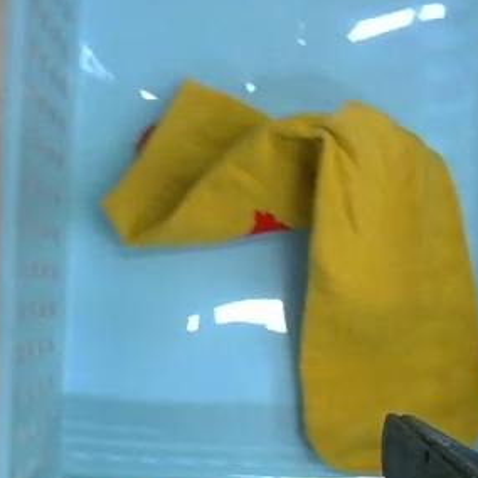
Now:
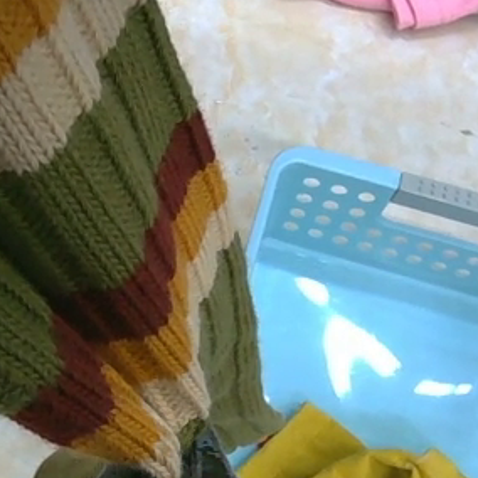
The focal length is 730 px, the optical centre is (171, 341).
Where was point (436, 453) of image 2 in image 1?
[357, 108]
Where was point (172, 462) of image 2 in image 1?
moved
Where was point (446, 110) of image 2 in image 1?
out of view
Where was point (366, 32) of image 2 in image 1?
out of view
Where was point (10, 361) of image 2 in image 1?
moved
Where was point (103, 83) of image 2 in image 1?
out of view
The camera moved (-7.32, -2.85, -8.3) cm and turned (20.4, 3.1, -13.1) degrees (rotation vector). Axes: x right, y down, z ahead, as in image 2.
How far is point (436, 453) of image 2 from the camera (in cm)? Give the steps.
Match in image 1: (357, 108)
Lens distortion: small
Without the rotation = (357, 108) rotated by (-20.4, -3.1, 13.1) degrees = (326, 415)
Disparity in x = 326 - 436 = -110 px
Pixels from centre = 326 - 171 = 155 px
Depth = (focal length * move right - pixels from centre * move ahead) / disparity = (730 * (-7.32) - 155 * (-8.3)) / (-110) = (-5343.6 - (-1286.5)) / (-110) = -4057.1 / (-110) = 36.9 cm
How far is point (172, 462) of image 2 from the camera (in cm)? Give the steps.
Match in image 1: it moved, so can't triangulate
Depth by eye ~ 11.2 cm
